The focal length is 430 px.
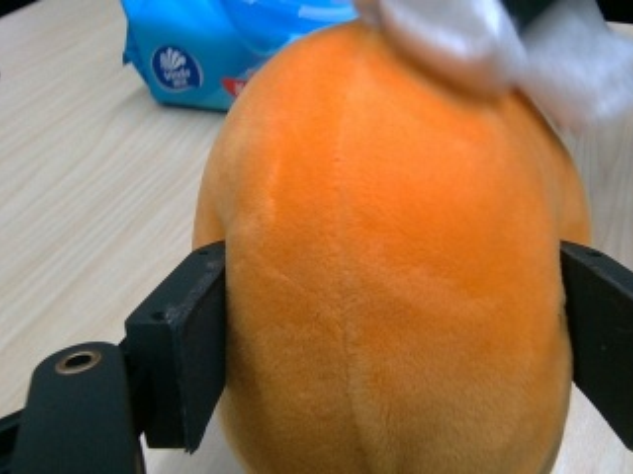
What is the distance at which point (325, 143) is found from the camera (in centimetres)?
6.8

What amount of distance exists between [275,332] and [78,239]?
19.2 cm

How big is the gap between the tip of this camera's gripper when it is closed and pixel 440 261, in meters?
0.047

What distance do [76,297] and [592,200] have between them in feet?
0.821

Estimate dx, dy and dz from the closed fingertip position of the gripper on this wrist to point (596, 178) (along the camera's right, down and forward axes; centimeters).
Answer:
(12.9, -3.9, 10.3)

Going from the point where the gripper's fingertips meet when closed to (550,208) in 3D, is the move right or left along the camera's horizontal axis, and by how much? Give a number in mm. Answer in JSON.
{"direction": "right", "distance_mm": 25}

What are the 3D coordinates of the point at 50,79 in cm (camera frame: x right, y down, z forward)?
(-20.1, -11.9, 34.2)

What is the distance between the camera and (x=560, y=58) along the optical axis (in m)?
0.091

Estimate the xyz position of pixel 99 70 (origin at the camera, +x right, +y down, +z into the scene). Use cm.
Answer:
(-16.7, -13.0, 34.7)

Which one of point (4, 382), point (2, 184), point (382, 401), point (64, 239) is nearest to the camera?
point (382, 401)

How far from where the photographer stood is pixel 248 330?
0.074m

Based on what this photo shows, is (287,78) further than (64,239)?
No

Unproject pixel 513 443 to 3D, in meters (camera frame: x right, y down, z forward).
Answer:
(0.032, 0.033, 0.066)

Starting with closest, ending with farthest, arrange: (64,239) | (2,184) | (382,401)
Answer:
1. (382,401)
2. (64,239)
3. (2,184)

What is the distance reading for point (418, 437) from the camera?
0.214 feet

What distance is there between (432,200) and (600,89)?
57 millimetres

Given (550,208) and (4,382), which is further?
(4,382)

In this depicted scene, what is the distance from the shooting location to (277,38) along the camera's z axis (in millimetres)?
232

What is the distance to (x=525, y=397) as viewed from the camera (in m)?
0.067

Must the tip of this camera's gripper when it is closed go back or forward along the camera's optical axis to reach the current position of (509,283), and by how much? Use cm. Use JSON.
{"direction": "back", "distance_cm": 4.5}

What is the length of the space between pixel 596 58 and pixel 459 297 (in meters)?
0.068

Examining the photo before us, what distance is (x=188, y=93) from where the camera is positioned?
0.277 m

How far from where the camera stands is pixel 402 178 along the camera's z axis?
0.066 metres

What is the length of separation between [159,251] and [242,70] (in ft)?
0.371

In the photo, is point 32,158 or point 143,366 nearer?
point 143,366

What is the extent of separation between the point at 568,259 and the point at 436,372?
4.0cm

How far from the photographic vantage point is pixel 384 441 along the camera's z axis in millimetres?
65
